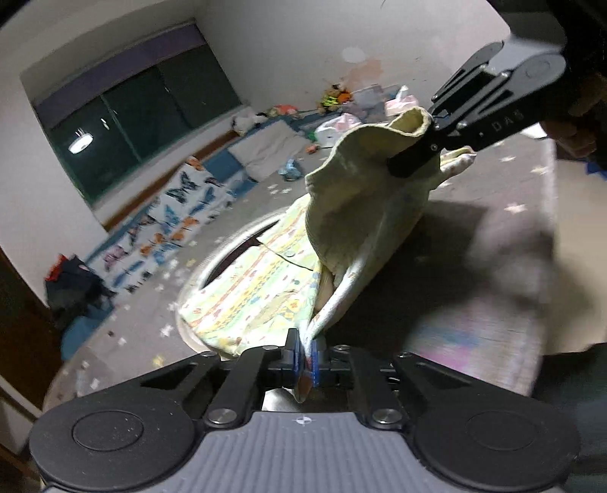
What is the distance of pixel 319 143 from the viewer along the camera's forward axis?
0.747m

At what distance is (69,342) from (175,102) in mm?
2540

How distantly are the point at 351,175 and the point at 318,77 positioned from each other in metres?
2.473

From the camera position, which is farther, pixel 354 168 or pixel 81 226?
pixel 81 226

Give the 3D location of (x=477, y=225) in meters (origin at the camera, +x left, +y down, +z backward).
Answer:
(-0.179, -0.044, -0.254)

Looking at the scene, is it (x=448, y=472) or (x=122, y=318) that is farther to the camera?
(x=122, y=318)

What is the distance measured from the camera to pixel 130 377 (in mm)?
321

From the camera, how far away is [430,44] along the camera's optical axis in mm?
1270

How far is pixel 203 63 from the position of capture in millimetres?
2454

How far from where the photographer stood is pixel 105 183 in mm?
2119

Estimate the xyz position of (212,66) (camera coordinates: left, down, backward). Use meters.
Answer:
(1.078, -2.306, -2.527)

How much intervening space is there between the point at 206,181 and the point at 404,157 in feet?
6.615

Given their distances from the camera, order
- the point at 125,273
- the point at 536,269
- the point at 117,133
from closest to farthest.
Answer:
the point at 536,269, the point at 125,273, the point at 117,133

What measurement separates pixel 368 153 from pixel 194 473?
0.164 m

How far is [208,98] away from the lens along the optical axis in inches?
103.02

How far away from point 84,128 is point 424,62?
9.642ft

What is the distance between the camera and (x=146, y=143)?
7.604ft

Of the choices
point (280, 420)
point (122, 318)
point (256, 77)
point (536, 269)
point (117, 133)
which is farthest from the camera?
point (256, 77)

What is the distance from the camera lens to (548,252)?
18.5cm

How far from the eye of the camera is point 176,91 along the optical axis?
2.372 metres

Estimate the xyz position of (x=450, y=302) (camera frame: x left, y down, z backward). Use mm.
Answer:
(-117, 28, -207)

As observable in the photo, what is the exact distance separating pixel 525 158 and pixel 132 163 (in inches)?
116.36

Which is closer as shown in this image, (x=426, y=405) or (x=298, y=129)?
(x=426, y=405)
